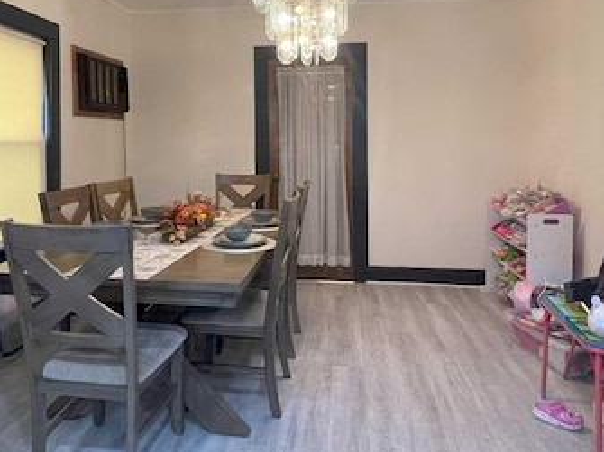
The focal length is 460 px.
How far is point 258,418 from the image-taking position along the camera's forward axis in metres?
2.25

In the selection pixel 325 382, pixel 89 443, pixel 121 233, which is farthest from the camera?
pixel 325 382

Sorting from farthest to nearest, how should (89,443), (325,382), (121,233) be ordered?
1. (325,382)
2. (89,443)
3. (121,233)

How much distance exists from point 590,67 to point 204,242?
2557 mm

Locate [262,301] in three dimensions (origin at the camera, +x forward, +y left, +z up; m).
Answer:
(2.41, 0.20, -0.35)

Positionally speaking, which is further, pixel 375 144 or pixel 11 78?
pixel 375 144

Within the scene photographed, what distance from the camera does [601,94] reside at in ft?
8.93

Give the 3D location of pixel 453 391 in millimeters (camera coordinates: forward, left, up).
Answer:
(2484, -738, -780)

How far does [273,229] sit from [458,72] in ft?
7.63

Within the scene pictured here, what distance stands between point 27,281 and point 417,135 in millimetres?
3185

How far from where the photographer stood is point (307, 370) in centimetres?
268

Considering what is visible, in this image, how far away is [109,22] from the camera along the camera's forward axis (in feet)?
11.9

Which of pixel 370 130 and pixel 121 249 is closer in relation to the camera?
pixel 121 249

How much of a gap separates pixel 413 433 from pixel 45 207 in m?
2.03

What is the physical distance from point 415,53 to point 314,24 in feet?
5.92

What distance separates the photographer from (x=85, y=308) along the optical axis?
5.16 ft

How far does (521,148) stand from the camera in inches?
153

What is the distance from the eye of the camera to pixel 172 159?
425 cm

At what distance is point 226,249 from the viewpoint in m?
2.17

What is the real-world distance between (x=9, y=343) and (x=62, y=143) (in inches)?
51.3

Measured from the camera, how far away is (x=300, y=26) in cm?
236

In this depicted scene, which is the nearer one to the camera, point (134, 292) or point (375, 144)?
point (134, 292)

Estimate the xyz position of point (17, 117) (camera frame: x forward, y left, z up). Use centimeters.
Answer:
(278, 179, 69)
